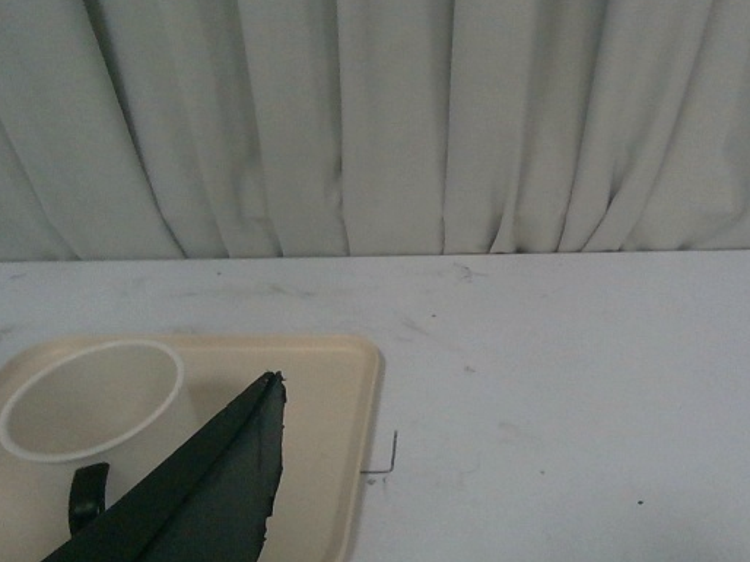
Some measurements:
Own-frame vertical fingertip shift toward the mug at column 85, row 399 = down
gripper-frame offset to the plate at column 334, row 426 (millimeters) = 95 to the left, 265 down, 231 forward
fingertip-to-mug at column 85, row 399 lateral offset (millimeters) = 249 to the left
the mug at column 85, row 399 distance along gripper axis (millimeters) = 200
